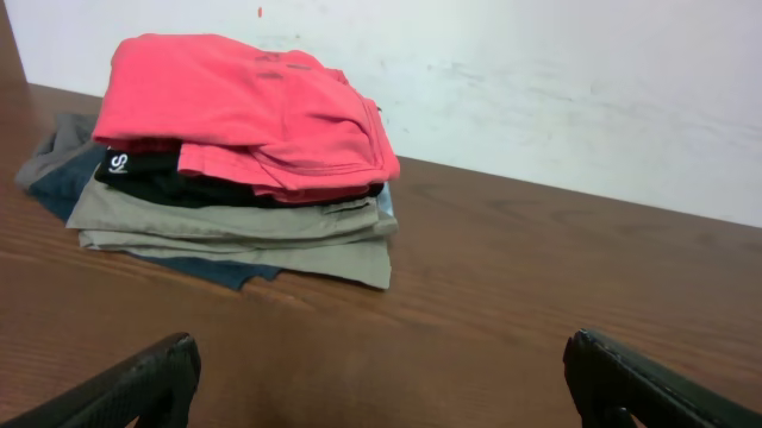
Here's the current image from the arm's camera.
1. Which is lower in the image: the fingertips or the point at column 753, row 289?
The fingertips are lower in the image.
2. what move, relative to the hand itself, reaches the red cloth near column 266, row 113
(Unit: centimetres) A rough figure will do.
About 9 cm to the left, 1 cm up and 23 cm forward.
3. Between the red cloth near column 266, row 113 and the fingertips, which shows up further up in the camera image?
In the camera image, the red cloth near column 266, row 113 appears further up.
